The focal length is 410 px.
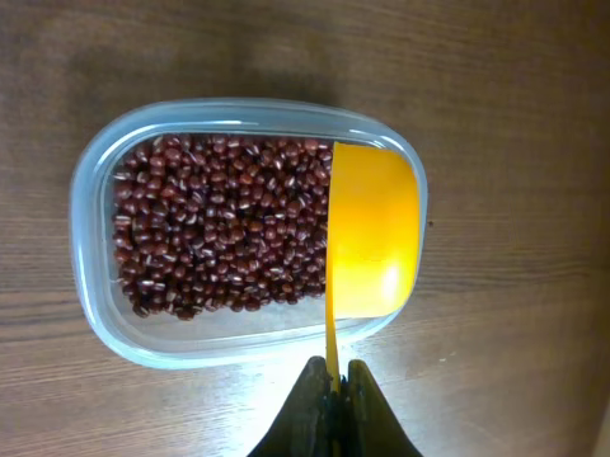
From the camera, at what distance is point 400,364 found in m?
0.339

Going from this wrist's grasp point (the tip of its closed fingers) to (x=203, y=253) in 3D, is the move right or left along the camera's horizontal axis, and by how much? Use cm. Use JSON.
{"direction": "left", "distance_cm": 5.8}

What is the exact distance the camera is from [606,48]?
327 millimetres

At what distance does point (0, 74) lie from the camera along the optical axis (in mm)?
207

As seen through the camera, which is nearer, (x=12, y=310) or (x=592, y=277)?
(x=12, y=310)

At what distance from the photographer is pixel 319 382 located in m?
0.079

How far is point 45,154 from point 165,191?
7.4 cm

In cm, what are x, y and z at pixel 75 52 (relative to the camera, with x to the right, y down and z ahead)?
(-11.3, -8.7, 21.3)

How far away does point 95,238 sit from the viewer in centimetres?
17.3

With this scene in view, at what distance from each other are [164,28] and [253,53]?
4.7cm

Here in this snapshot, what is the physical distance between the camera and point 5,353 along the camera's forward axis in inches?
9.42

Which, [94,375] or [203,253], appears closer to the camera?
[203,253]

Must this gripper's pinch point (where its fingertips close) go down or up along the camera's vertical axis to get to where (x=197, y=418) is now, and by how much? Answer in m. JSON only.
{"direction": "down", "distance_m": 0.096}

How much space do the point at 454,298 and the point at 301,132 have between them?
21.9 cm

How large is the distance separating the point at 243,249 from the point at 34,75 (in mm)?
131

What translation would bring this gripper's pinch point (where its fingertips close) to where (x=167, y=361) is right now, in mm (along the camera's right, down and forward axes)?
(-70, 25, 96)

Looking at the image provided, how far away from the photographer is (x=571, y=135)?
33.6cm

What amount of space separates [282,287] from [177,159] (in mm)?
87

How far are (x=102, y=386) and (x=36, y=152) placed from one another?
0.142 meters

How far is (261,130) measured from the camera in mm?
180

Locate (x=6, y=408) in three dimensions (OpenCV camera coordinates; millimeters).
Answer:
(-167, 102, 247)

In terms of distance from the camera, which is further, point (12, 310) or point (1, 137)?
point (12, 310)

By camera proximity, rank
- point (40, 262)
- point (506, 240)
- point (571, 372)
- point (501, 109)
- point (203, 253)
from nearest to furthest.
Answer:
point (203, 253)
point (40, 262)
point (501, 109)
point (506, 240)
point (571, 372)

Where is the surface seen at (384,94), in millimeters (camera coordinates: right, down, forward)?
(53, -89, 271)

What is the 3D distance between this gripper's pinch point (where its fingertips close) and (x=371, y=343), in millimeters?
240

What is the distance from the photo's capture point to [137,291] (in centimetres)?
20.3

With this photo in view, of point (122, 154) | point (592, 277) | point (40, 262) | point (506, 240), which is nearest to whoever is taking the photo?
point (122, 154)
